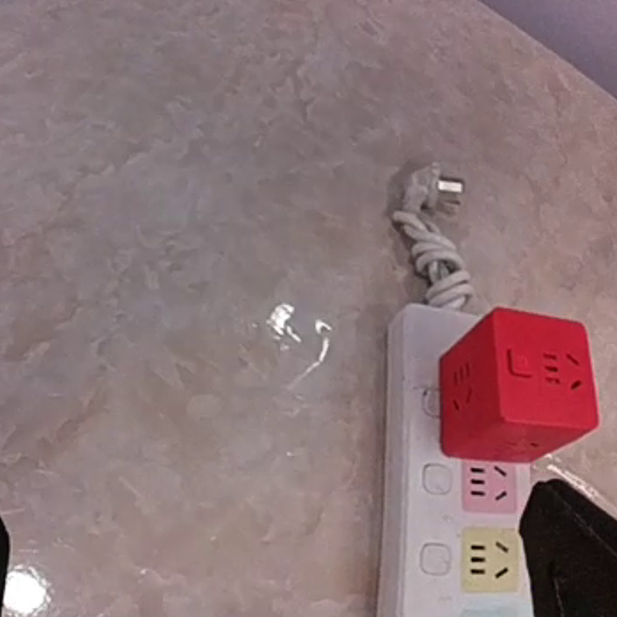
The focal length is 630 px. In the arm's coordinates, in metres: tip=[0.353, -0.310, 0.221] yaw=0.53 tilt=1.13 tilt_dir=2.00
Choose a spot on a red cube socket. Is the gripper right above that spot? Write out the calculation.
Red cube socket: at (518, 376)
Spot straight below the gripper: (176, 598)
Gap right in the picture: about 0.145 m
Gap up in the picture: about 0.085 m
Picture right, in the arm's axes = (cos(yaw), sin(yaw)) = (cos(0.53), sin(0.53)) = (0.863, 0.506)
Picture up, in the arm's axes = (-sin(yaw), cos(yaw)) = (-0.506, 0.863)
Move = gap right * picture right + gap up * picture up = 0.145 * (0.863, 0.506) + 0.085 * (-0.506, 0.863) = (0.082, 0.147) m
Goal = tip + move = (0.353, -0.310) + (0.082, 0.147) = (0.435, -0.163) m
Distance to move = sqrt(0.082^2 + 0.147^2) = 0.168 m
Lined up (within 0.02 m)? 0.168 >= 0.02, so no
